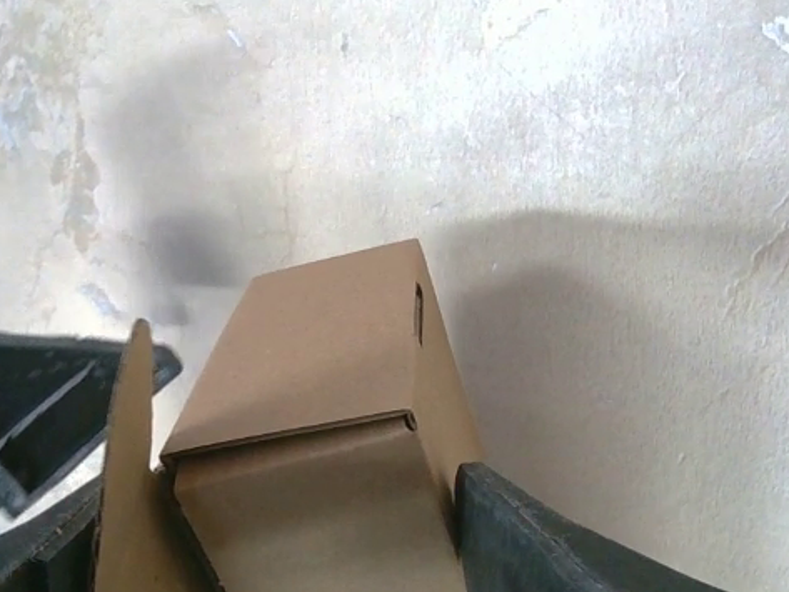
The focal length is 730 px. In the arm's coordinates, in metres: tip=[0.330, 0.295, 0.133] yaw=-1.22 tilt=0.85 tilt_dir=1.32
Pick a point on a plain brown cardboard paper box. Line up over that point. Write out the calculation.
Plain brown cardboard paper box: at (324, 441)
Spot straight below the gripper: (297, 476)
Error right in the picture ≈ 0.013 m
Error up in the picture ≈ 0.016 m
Picture right, in the arm's axes = (cos(yaw), sin(yaw)) = (cos(-1.22), sin(-1.22)) = (0.344, -0.939)
Picture up, in the arm's axes = (-sin(yaw), cos(yaw)) = (0.939, 0.344)
Move = error right × picture right + error up × picture up = 0.013 × (0.344, -0.939) + 0.016 × (0.939, 0.344) = (0.019, -0.007) m
New position = tip + move = (0.330, 0.295) + (0.019, -0.007) = (0.349, 0.288) m
Length of the move = √(0.019² + (-0.007)²) = 0.02025 m
Lined up before moving (within 0.02 m)? 0.02025 ≥ 0.02, so no
